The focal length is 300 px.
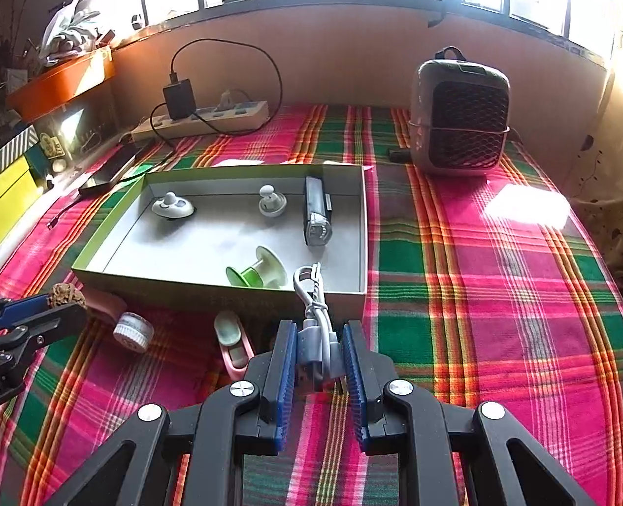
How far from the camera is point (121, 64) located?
47.9 centimetres

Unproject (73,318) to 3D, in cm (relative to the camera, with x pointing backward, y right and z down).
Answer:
(-13.5, -14.1, 3.8)

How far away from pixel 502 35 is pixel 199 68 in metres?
0.57

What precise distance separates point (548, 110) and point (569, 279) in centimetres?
43.2

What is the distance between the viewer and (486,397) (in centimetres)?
14.9

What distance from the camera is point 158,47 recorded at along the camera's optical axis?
0.46 meters

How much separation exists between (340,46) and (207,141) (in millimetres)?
280

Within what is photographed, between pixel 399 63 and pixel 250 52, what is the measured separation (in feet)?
0.88

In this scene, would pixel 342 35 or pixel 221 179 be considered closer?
pixel 221 179

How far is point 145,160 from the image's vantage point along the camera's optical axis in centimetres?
41.2

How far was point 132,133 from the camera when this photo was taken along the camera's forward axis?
461 mm

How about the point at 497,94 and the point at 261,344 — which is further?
the point at 497,94

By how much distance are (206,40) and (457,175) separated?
0.51 meters

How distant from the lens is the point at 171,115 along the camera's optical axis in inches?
18.06

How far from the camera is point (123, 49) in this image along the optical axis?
1.501 feet

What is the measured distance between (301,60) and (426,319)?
48.4 cm

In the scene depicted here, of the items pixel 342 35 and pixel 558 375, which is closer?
pixel 558 375

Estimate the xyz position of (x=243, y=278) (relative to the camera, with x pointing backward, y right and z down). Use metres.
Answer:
(-0.186, -0.043, 0.016)

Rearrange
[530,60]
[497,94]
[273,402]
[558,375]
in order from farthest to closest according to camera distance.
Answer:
[530,60]
[497,94]
[558,375]
[273,402]

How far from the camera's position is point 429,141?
28.5 centimetres

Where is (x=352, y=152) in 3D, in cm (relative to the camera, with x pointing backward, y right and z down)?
(-36.9, 5.2, -12.8)

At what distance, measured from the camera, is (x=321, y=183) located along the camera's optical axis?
0.878 feet

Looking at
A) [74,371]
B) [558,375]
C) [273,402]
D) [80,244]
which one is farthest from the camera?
[80,244]
